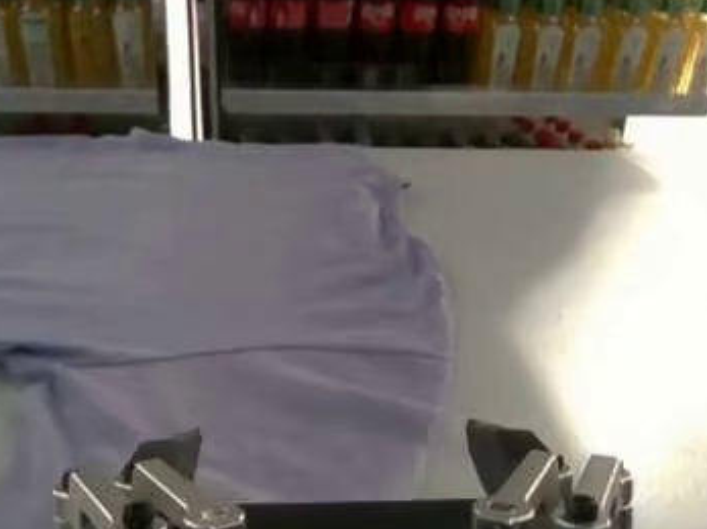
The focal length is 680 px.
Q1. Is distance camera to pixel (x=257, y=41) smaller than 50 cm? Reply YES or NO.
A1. NO.

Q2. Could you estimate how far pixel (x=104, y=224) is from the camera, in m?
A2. 0.465 m.

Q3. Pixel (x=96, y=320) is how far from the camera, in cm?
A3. 35.7 cm.

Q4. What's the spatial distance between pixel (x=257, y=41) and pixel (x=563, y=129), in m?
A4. 0.659 m.

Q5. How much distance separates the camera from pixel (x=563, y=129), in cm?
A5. 141.1 cm.

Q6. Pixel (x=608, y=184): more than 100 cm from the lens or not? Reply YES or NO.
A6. NO.

